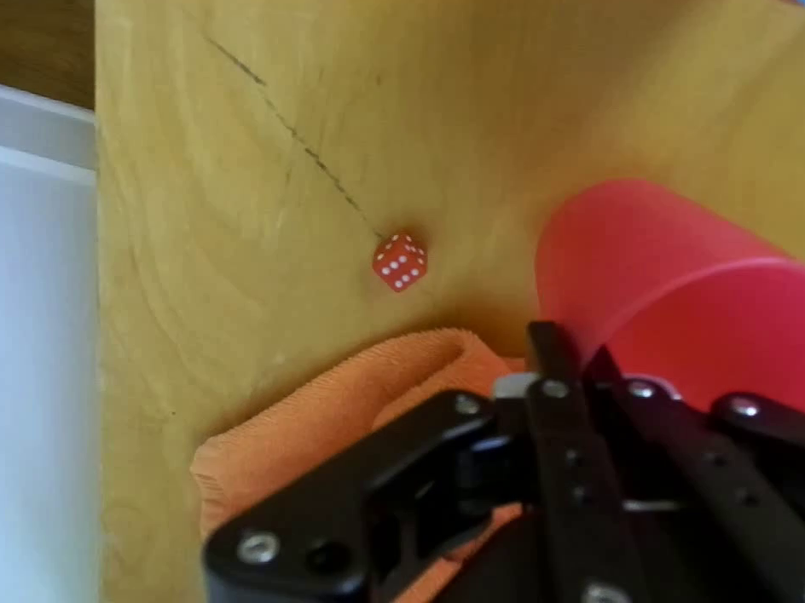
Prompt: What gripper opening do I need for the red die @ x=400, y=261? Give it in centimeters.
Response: The red die @ x=400, y=261 is approximately 2.0 centimeters in width.

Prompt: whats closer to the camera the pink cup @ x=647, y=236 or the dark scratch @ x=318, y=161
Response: Of the dark scratch @ x=318, y=161 and the pink cup @ x=647, y=236, the one nearer the lens is the pink cup.

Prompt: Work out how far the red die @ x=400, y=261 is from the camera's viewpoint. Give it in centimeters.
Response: The red die @ x=400, y=261 is at a depth of 22.9 centimeters.

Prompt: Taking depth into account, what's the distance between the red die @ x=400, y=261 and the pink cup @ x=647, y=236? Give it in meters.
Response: The red die @ x=400, y=261 and the pink cup @ x=647, y=236 sit about 0.096 meters from each other.

